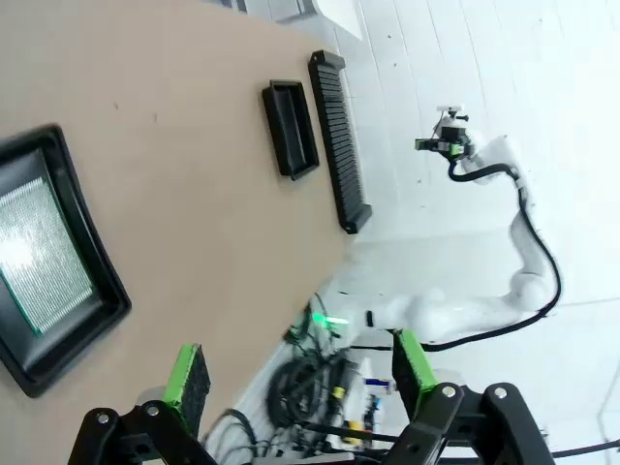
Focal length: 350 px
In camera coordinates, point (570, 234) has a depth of 164.3 cm.
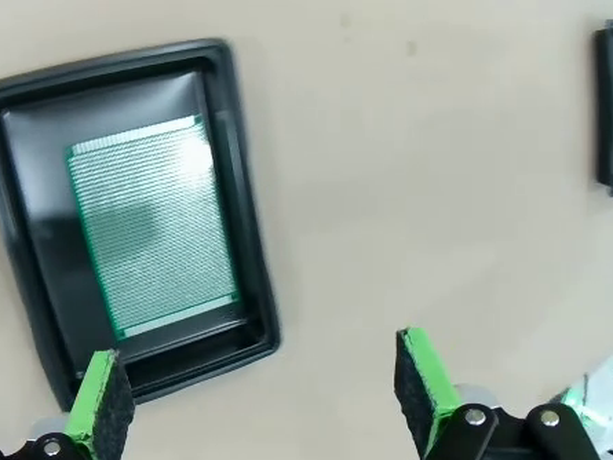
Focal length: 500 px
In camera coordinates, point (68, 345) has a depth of 26.4 cm.
